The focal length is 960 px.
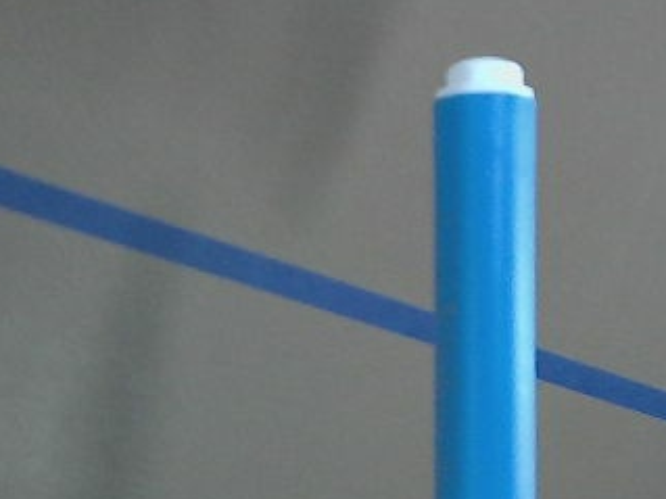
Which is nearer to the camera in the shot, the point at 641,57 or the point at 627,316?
the point at 641,57

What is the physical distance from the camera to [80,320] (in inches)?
11.07

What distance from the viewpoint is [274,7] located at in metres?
0.261

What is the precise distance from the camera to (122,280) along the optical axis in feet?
0.918

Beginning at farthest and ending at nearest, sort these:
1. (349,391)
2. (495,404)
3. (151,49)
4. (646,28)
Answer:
(349,391), (646,28), (151,49), (495,404)

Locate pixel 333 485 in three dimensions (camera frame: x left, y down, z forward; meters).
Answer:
(0.000, 0.078, 0.323)

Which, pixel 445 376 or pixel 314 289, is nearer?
pixel 445 376

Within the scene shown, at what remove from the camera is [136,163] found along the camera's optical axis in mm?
268

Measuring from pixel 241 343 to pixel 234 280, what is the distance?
0.068 ft

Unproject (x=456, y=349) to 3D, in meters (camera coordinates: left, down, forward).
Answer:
(-0.017, 0.014, 0.133)

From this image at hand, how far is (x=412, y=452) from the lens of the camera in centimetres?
32.6

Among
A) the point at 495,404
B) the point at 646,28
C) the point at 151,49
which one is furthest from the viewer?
the point at 646,28

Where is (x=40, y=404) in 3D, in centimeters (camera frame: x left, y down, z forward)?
(8.4, 4.5, 28.8)

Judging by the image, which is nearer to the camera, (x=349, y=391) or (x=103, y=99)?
(x=103, y=99)

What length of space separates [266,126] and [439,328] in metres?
0.144

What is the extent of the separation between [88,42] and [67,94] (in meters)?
0.015

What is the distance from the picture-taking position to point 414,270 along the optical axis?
0.988 ft

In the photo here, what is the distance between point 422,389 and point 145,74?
0.135m

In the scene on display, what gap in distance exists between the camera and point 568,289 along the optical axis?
12.47 inches

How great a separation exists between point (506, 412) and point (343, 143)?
15.9 cm

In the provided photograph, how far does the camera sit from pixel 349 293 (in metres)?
0.298

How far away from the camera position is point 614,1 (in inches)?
11.16

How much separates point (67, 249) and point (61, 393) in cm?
4.5
